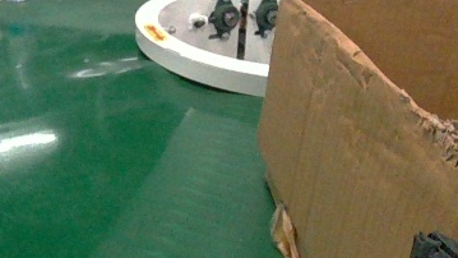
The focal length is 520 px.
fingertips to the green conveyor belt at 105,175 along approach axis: 0.360 meters
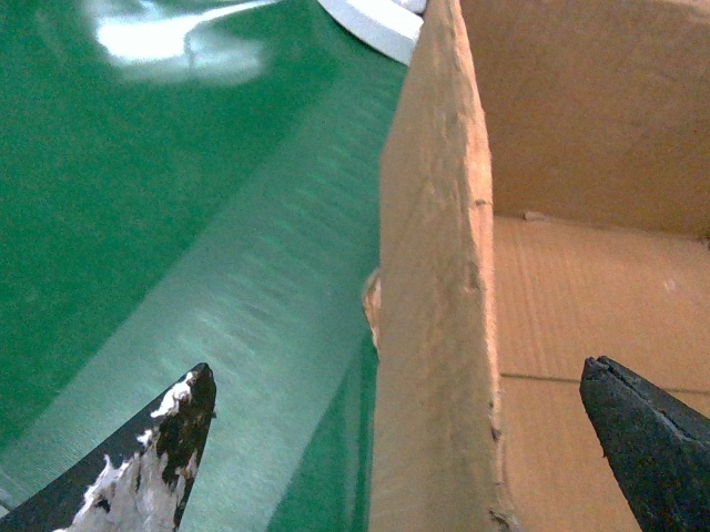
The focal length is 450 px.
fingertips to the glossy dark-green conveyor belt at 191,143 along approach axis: 0.311 meters
